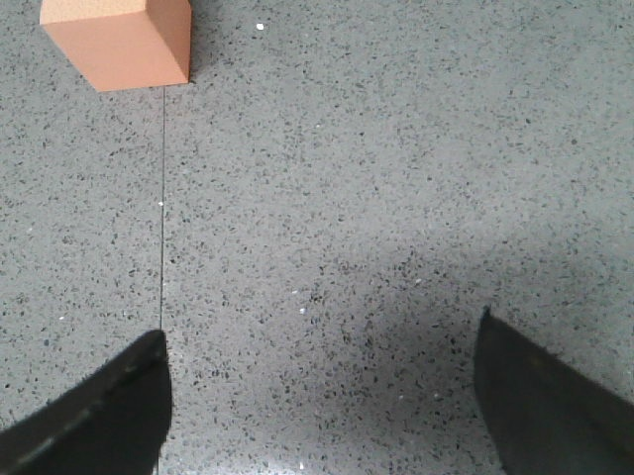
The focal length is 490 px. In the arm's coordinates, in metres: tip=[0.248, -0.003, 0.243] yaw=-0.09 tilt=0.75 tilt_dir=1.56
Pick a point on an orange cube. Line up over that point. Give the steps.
Orange cube: at (122, 40)
Going straight down, the gripper lands at: (347, 393)
Offset right in the picture ≈ -0.115 m
Offset up in the picture ≈ 0.186 m
Picture right, in the arm's axes = (cos(yaw), sin(yaw)) = (cos(-0.09), sin(-0.09)) = (0.996, -0.090)
Picture up, in the arm's axes = (-sin(yaw), cos(yaw)) = (0.090, 0.996)
Move = offset right × picture right + offset up × picture up = -0.115 × (0.996, -0.090) + 0.186 × (0.090, 0.996) = (-0.098, 0.196) m
New position = tip + move = (0.248, -0.003) + (-0.098, 0.196) = (0.150, 0.193) m
Distance to move = √((-0.098)² + 0.196²) = 0.219 m
Lined up before moving (within 0.02 m)? 0.219 ≥ 0.02, so no
